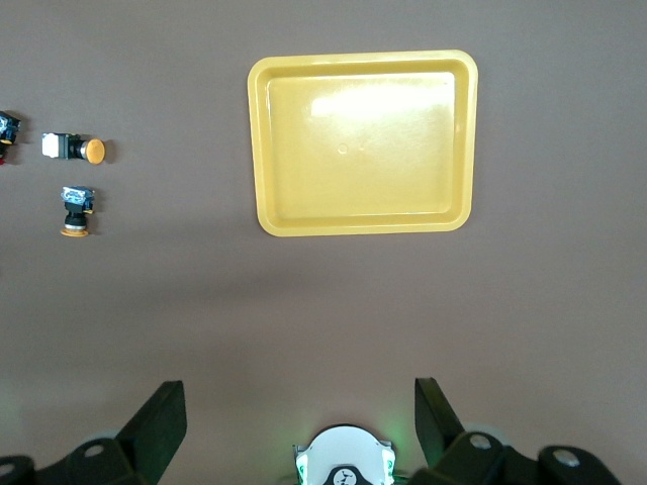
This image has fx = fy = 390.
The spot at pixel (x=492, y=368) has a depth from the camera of 70.0 cm.
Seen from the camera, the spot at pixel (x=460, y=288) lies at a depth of 66.3 cm.
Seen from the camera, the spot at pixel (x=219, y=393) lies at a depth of 72.0 cm.
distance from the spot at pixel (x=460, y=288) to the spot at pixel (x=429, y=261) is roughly 7.4 cm
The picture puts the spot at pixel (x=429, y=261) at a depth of 65.2 cm.
